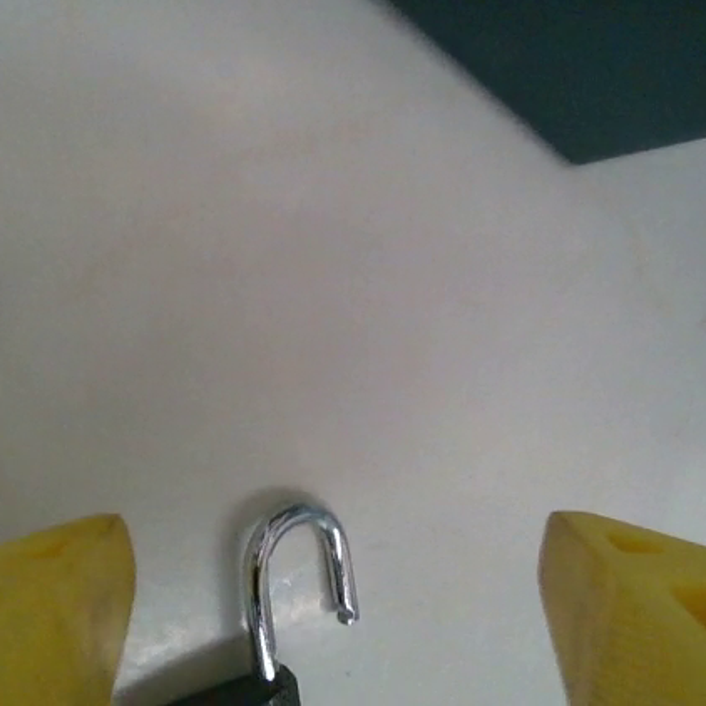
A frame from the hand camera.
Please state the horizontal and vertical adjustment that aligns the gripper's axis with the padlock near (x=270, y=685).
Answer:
left by 0.5in and down by 2.0in
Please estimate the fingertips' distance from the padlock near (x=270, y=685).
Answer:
2.1in
